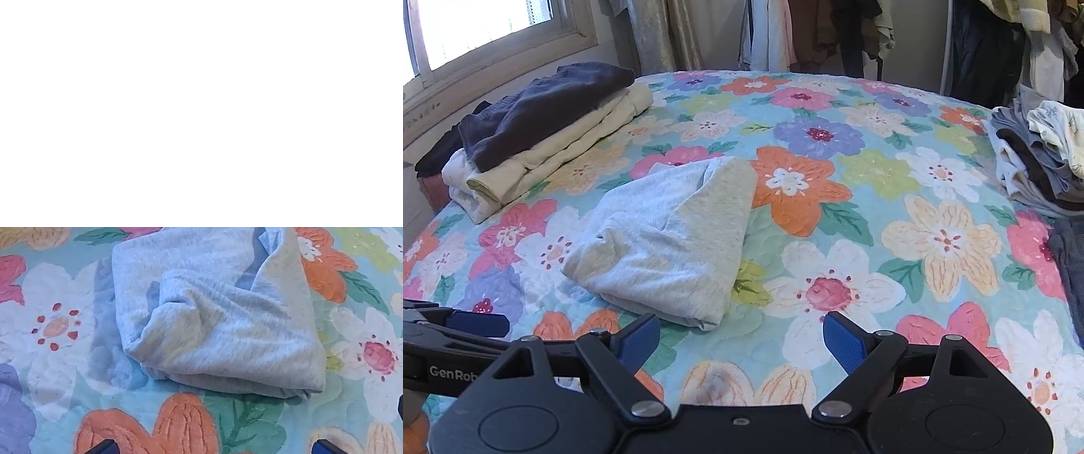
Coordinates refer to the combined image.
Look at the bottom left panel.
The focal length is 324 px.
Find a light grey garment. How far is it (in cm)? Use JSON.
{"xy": [220, 309], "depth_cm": 24.6}
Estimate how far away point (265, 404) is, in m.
0.268
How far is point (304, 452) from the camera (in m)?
0.248
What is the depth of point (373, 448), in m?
0.259
